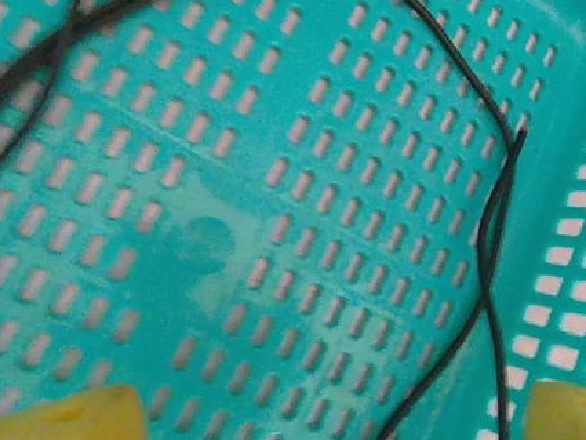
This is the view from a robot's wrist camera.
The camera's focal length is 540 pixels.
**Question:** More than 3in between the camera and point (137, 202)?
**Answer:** Yes.

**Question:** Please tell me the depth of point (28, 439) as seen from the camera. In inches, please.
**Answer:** 3.0in.

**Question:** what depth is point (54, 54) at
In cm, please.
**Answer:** About 15.2cm from the camera.

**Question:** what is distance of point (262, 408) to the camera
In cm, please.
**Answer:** Roughly 16.3cm.

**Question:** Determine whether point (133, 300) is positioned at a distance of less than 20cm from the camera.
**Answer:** Yes.

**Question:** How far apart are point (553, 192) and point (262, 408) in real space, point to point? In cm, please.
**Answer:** They're about 12.2cm apart.

